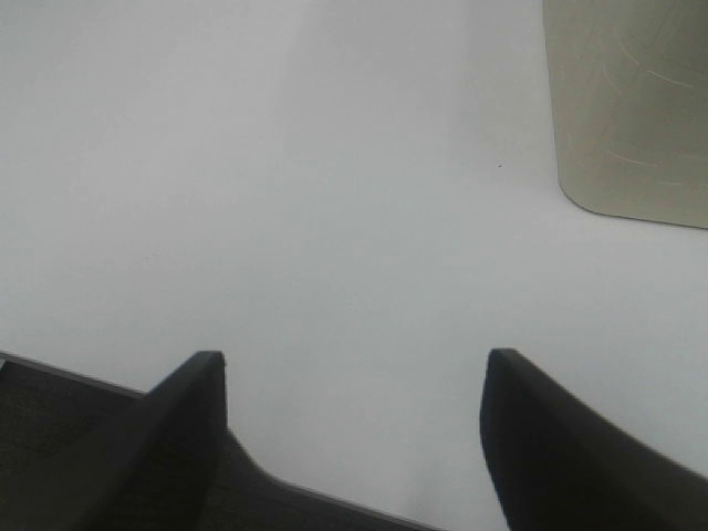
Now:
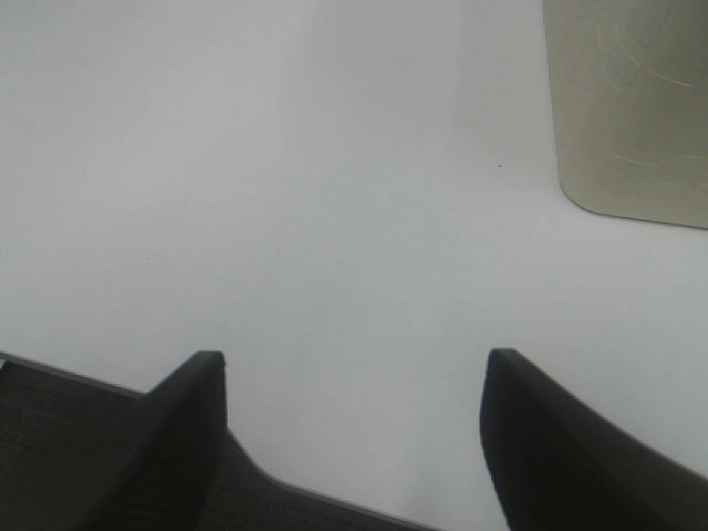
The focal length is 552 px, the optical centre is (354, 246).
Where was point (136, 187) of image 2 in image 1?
[137, 187]
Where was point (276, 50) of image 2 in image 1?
[276, 50]
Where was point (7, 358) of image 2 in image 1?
[7, 358]
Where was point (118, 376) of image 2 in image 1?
[119, 376]
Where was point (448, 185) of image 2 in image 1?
[448, 185]
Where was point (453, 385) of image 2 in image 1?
[452, 385]
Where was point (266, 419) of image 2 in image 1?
[265, 419]
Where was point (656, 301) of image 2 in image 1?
[656, 301]
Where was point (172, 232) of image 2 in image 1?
[172, 233]
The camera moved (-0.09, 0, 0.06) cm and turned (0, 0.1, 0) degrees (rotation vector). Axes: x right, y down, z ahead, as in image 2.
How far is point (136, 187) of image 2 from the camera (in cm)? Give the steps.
In image 1: (137, 187)
Lens distortion: small
With the camera's turn undone = (137, 187) rotated by (0, -0.1, 0) degrees = (136, 187)
Parallax in x = 136 - 136 = 0 px, too small to triangulate
Depth ≈ 41.8 cm
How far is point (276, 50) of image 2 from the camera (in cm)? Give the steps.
In image 1: (276, 50)
Lens distortion: small
With the camera's turn undone = (276, 50) rotated by (0, -0.1, 0) degrees = (275, 50)
Parallax in x = 275 - 276 = -1 px, too small to triangulate
Depth ≈ 51.4 cm
